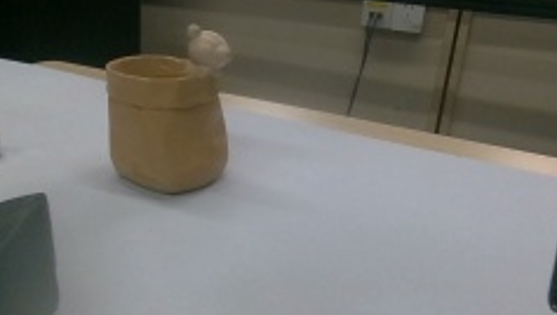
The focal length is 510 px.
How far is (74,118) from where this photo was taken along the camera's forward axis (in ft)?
1.522

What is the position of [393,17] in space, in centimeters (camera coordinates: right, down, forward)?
(31.6, -38.5, 144.0)

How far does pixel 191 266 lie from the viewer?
0.269 m

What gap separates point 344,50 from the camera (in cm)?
154.3

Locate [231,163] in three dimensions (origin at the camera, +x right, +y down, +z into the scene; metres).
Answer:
(-0.037, 0.005, 0.393)

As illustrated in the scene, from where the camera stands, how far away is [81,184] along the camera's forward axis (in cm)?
34.8

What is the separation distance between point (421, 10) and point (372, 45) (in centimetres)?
16.9

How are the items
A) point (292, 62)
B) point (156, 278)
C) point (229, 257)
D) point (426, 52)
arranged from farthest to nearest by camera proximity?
point (292, 62), point (426, 52), point (229, 257), point (156, 278)

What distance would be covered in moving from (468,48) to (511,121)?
0.236m

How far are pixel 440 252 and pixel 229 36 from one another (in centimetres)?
147.9

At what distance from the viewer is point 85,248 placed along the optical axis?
0.278 m

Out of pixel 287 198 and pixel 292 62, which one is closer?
pixel 287 198

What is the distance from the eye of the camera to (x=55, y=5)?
3.990 feet

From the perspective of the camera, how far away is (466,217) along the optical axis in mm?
335

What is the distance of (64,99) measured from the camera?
514 millimetres

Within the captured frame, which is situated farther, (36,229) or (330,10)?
(330,10)

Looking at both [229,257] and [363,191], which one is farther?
[363,191]

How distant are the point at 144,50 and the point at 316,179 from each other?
1592 millimetres

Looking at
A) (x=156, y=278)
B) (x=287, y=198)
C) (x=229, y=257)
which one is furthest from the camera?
(x=287, y=198)

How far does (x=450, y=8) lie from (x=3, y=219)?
1366mm

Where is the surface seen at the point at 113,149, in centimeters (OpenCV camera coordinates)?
(-11.4, -0.6, 35.0)

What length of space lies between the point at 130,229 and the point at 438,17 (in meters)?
1.304

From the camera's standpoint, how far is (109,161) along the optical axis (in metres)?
0.386
